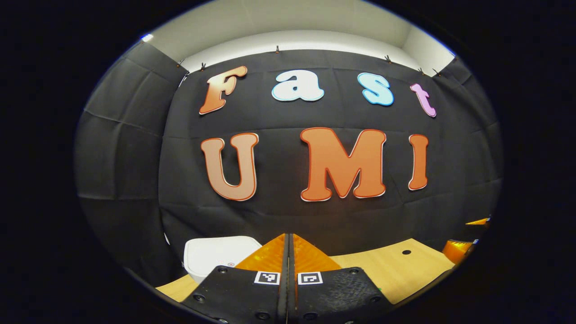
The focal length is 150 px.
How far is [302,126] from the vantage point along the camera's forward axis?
552mm

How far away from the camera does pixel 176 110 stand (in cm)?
65.1

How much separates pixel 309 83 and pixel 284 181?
0.490 m

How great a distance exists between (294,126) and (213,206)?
0.561 metres

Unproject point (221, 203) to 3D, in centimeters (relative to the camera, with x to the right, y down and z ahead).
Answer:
(-30.9, 21.4, 61.3)

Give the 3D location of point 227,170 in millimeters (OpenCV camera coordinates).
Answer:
(-259, 32, 597)

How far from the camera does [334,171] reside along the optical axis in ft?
1.715

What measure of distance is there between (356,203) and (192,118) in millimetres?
943

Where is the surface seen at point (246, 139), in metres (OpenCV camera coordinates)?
(-0.162, -0.114, 0.562)

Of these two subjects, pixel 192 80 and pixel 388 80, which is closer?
pixel 388 80

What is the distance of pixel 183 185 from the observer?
23.59 inches

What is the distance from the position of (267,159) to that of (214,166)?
0.259 m

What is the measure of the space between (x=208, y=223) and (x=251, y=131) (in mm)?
568

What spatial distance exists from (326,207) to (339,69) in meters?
0.721

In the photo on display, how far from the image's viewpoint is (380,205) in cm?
50.5

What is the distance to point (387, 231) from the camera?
1.639ft

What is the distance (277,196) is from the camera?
569 mm

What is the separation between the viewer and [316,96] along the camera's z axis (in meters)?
0.536

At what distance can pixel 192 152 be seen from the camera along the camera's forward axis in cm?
63.2
